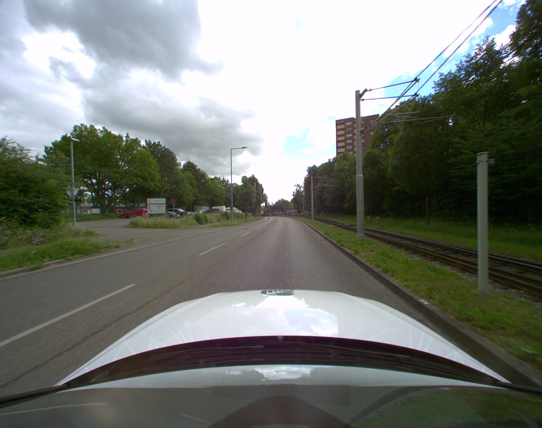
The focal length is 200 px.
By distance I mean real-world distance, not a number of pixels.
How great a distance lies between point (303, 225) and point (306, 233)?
896 centimetres

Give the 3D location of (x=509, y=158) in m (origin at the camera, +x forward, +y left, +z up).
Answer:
(12.20, -14.14, 3.24)

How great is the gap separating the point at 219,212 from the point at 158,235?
20.7 meters

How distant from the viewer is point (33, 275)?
5140mm

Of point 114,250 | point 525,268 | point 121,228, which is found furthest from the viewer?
point 121,228

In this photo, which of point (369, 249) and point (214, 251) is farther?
point (214, 251)

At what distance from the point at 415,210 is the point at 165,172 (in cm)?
4469

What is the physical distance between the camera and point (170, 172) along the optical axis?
44260mm

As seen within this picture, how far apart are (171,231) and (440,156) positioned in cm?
2365

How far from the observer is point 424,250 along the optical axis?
25.8ft

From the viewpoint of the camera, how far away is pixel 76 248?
7.34 meters

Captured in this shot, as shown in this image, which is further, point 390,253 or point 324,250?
point 324,250

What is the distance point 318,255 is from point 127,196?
4064 cm

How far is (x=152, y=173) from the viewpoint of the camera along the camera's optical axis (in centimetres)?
3551

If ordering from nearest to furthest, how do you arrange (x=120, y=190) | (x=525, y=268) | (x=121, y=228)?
1. (x=525, y=268)
2. (x=121, y=228)
3. (x=120, y=190)

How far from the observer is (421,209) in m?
24.6

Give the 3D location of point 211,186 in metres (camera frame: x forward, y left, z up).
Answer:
(70.80, 22.03, 9.23)

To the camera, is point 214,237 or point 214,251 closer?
point 214,251

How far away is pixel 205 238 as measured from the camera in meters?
13.0

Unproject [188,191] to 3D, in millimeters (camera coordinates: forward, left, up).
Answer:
(51616, 21976, 5238)

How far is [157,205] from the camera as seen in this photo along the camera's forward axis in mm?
22038

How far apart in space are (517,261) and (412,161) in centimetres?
1299

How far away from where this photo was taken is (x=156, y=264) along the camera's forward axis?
6.17 meters
